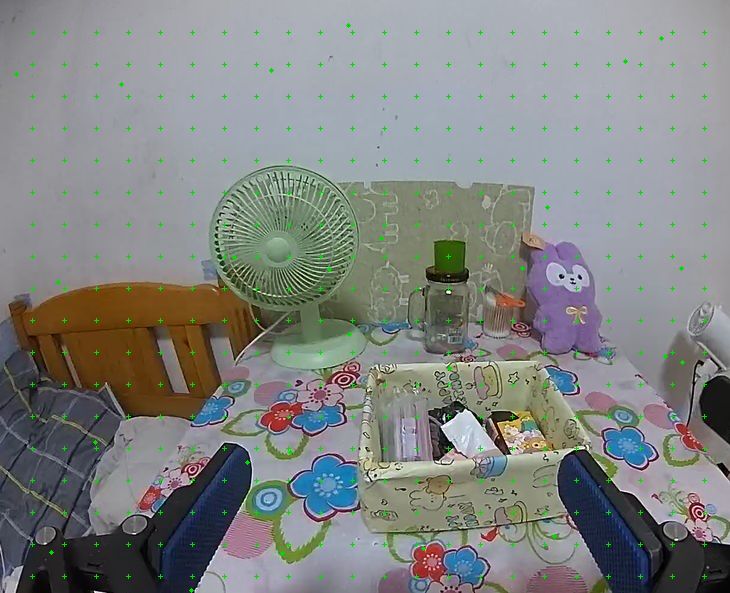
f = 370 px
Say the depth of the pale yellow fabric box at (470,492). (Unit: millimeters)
About 259 mm

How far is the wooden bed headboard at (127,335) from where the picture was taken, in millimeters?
About 797 mm

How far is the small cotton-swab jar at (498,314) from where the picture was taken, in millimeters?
About 648 mm

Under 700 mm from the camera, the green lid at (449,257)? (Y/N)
Y

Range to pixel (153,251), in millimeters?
About 750 mm

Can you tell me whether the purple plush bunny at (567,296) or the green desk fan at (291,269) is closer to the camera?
The green desk fan

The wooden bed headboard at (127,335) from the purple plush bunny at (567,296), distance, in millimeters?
About 988 mm

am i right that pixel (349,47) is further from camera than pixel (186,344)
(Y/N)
N

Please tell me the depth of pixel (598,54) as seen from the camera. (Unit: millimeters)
About 530 mm

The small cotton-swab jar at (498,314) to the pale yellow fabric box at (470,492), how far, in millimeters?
About 439 mm

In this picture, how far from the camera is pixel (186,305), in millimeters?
About 751 mm

